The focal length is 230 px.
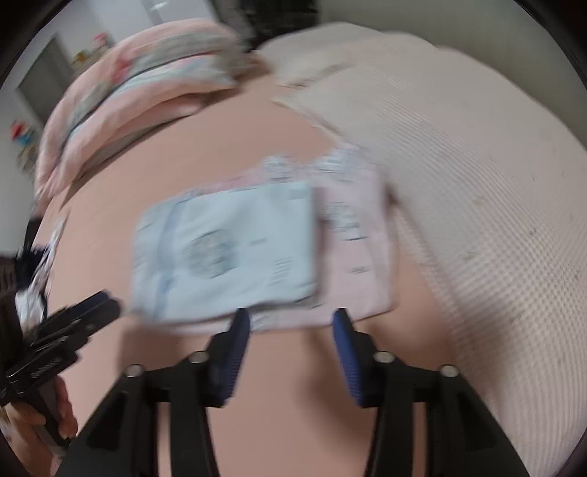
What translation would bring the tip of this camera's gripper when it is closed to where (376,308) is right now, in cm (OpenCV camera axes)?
(6.3, 0.4, 3.6)

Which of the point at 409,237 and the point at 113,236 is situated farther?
the point at 113,236

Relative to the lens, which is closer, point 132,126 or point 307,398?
point 307,398

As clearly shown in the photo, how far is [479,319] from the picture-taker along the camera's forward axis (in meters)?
0.12

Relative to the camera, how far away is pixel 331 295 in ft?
0.59

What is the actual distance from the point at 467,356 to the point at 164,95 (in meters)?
0.67

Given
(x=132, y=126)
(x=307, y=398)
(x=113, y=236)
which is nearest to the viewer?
(x=307, y=398)

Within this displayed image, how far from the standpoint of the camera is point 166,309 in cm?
21.3

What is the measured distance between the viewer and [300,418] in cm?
15.3

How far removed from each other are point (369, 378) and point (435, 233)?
14.3 cm

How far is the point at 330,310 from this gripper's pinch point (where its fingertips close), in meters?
0.06

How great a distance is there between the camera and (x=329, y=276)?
0.19 metres

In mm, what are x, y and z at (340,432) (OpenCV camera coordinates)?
(38, 140, 139)

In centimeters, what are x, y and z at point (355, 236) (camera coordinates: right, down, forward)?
(5.3, -1.7, 18.9)

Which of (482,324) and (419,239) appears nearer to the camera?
(482,324)

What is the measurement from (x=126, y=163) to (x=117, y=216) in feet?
0.84

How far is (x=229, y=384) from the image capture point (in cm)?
7.3

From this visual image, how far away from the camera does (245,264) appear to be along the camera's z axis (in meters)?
0.21

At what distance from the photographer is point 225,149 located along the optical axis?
349 millimetres

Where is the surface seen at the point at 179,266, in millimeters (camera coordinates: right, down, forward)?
(-124, 11, 226)

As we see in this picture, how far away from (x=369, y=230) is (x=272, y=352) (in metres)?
0.13

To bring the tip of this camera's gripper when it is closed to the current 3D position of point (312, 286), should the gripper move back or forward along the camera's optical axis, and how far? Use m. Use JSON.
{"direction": "forward", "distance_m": 0.057}

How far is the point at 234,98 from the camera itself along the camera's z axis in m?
0.47

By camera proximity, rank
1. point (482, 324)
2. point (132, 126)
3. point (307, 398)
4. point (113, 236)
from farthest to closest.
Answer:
point (132, 126) → point (113, 236) → point (307, 398) → point (482, 324)

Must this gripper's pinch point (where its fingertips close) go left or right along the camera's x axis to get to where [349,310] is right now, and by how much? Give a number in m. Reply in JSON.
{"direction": "right", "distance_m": 0.043}

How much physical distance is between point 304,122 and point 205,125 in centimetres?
24.9
